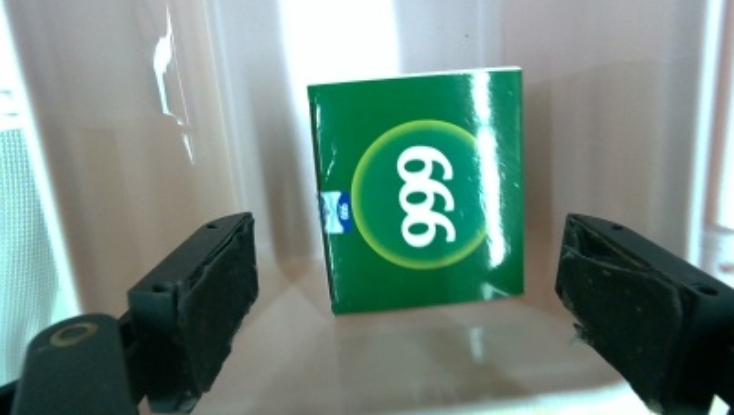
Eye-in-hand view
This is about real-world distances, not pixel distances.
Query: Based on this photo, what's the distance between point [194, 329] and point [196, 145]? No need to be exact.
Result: 6 inches
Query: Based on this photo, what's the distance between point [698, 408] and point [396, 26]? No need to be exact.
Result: 8 inches
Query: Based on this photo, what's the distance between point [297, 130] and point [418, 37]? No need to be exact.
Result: 3 inches
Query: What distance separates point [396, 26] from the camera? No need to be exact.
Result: 8 inches
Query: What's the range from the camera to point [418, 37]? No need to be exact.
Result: 8 inches
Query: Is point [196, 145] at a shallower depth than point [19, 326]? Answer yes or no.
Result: yes
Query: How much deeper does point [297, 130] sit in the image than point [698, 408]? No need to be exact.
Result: 6 inches
